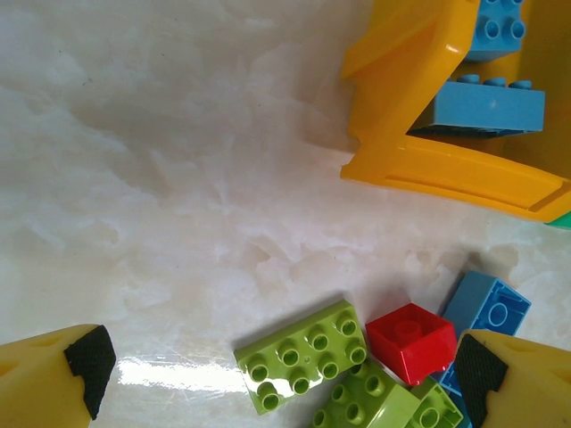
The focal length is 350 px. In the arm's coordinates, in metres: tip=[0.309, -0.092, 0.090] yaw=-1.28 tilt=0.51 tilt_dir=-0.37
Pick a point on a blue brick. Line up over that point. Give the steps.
Blue brick: at (500, 28)
Spot straight below the gripper: (229, 279)
Error right in the image ≈ 0.128 m
Error up in the image ≈ 0.122 m
Image right, in the arm's axes = (cos(yaw), sin(yaw)) = (cos(-1.28), sin(-1.28)) = (0.287, -0.958)
Image up, in the arm's axes = (-sin(yaw), cos(yaw)) = (0.958, 0.287)
Move = error right × image right + error up × image up = 0.128 × (0.287, -0.958) + 0.122 × (0.958, 0.287) = (0.154, -0.088) m
Goal = tip + move = (0.309, -0.092) + (0.154, -0.088) = (0.463, -0.180) m
Distance to move = √(0.154² + (-0.088)²) = 0.177 m
Lined up to begin with (within 0.02 m)? 0.177 ≥ 0.02, so no
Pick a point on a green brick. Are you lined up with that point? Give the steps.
Green brick: at (306, 354)
Spot straight below the gripper: (229, 279)
Error right in the image ≈ 0.035 m
Error up in the image ≈ -0.038 m
Image right, in the arm's axes = (cos(yaw), sin(yaw)) = (cos(-1.28), sin(-1.28)) = (0.287, -0.958)
Image up, in the arm's axes = (-sin(yaw), cos(yaw)) = (0.958, 0.287)
Move = error right × image right + error up × image up = 0.035 × (0.287, -0.958) + (-0.038) × (0.958, 0.287) = (-0.026, -0.044) m
Goal = tip + move = (0.309, -0.092) + (-0.026, -0.044) = (0.283, -0.136) m
Distance to move = √((-0.026)² + (-0.044)²) = 0.051 m
Lined up (within 0.02 m)? 0.051 ≥ 0.02, so no
